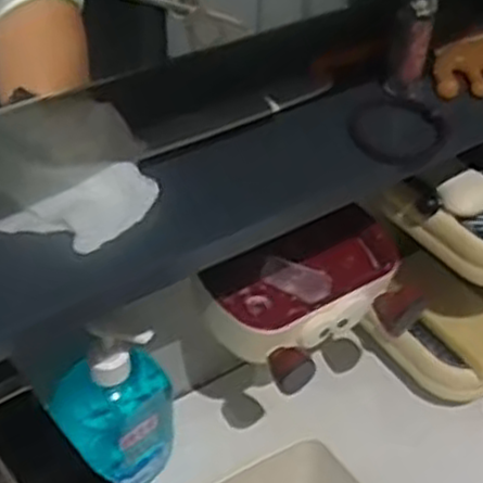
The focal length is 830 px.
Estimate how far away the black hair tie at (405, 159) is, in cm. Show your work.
Edge pixels: (347, 129), (451, 129)
Physical size ≈ 6.3 cm
Size in pixels = 451 - 347 = 104 px
Distance from the camera = focal length × physical size / size in pixels = 830 × 6.3 / 104 = 50.3 cm
